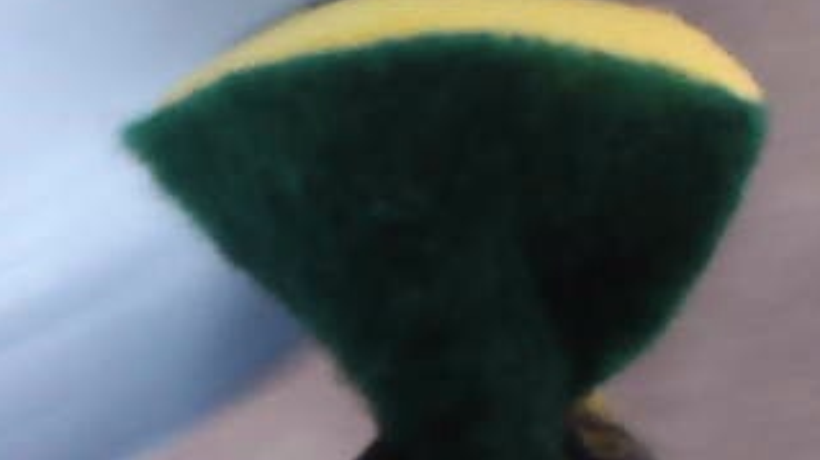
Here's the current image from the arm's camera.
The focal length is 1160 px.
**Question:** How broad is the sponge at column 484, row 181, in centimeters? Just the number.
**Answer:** 4.6

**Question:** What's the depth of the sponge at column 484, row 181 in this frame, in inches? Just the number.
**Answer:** 4.0

